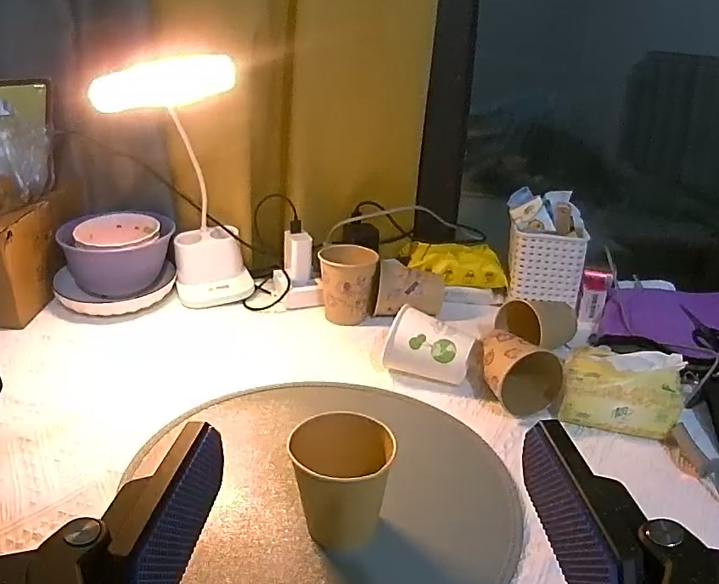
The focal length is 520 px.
How far away from the viewer does the mat near (446, 547) sit? Tell me briefly.
The depth is 34.0 cm.
Can you tell how far pixel (111, 262) is from the camera? Tell me briefly.
Estimated at 59.8 cm.
Which object has the greater depth, the tissue pack near (620, 395) or pixel (206, 193)? Tell me briefly.
I think pixel (206, 193).
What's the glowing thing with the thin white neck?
A desk lamp
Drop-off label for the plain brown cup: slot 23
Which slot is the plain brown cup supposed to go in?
The plain brown cup goes in slot 23.
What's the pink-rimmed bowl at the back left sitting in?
A purple bowl
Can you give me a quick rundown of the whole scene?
A gripper is reaching over a table with a white cloth, with a plain brown cup standing between its jaws. More paper cups, some tipped over, lie further back near a tissue pack and a white basket. There's a lit lamp and some stacked bowls on the left, with a yellow curtain and a dark window behind.
